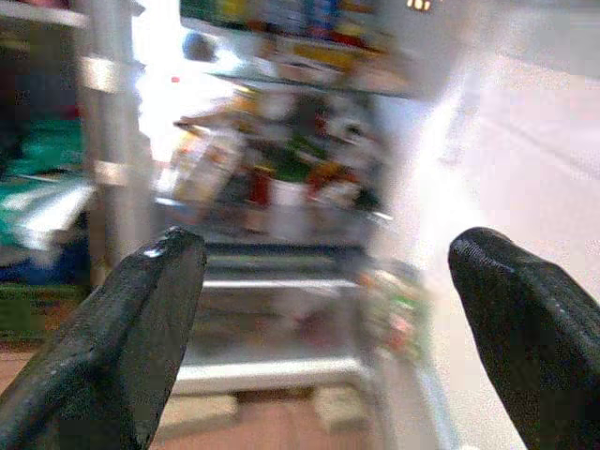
From this vantage point, how far off is the spot at x=388, y=264?
661mm
1000mm — is the spot at x=181, y=61 closer than that to the camera?
Yes
Quick one: how much further out is the spot at x=318, y=35 than the spot at x=106, y=48?
372mm
Tell me the distance between the camera and the spot at x=204, y=200.
742mm
Could you figure out which of the spot at x=322, y=131 and the spot at x=23, y=192 is farther away?
The spot at x=322, y=131
